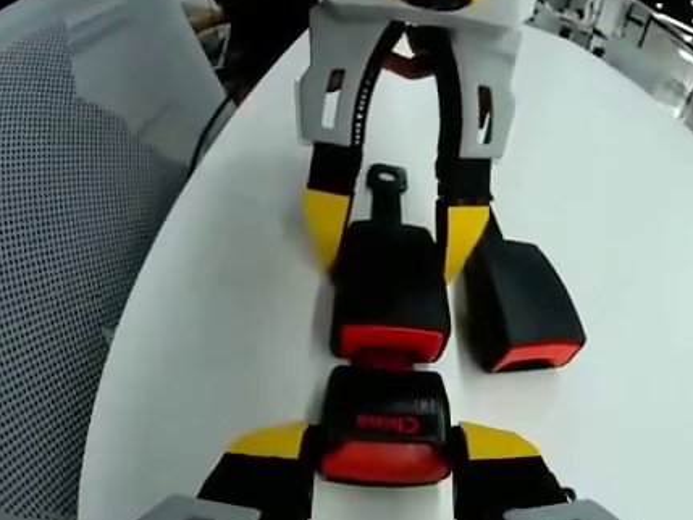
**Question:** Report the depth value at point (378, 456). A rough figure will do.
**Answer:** 4 in

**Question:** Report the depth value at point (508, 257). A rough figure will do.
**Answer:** 7 in

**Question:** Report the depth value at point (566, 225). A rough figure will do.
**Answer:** 9 in

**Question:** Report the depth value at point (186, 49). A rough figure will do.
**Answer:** 10 in

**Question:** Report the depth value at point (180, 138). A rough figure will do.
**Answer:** 10 in

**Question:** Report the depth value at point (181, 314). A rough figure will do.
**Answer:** 7 in

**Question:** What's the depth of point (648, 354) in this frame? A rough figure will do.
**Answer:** 6 in

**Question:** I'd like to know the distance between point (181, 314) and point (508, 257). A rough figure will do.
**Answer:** 7 in

